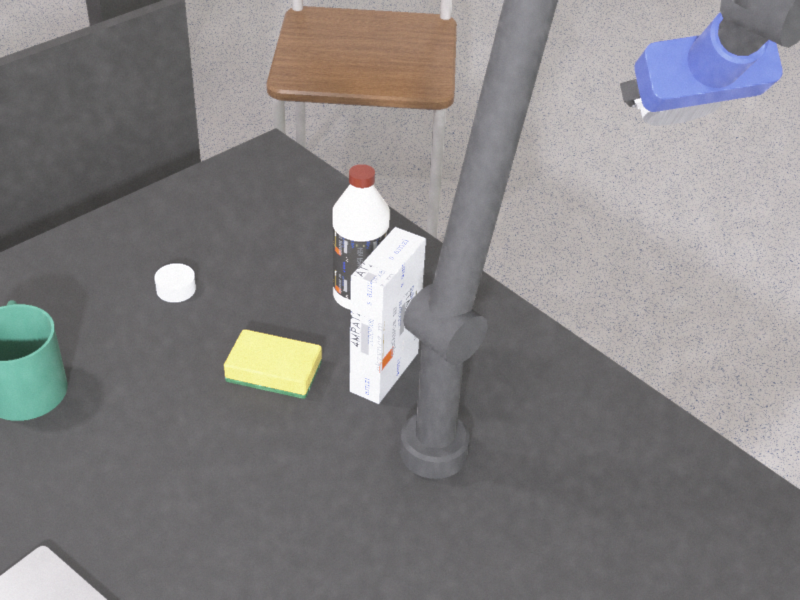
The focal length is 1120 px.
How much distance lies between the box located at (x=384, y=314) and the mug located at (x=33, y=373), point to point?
Approximately 0.38 m
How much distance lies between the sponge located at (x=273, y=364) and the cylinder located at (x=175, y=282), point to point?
Approximately 0.20 m
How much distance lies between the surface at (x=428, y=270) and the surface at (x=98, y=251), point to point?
Approximately 0.43 m
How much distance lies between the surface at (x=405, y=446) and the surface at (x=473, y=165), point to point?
Approximately 0.35 m
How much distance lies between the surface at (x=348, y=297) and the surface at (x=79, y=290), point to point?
Approximately 0.34 m
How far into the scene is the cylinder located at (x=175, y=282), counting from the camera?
Approximately 1.38 m
